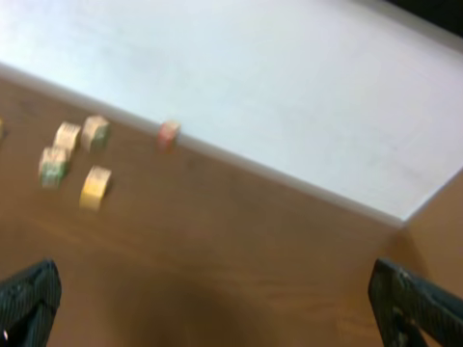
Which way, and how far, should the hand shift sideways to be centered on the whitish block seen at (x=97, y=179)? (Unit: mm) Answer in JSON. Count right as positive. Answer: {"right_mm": -169}
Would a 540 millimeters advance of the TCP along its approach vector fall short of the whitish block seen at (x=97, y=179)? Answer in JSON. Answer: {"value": false}
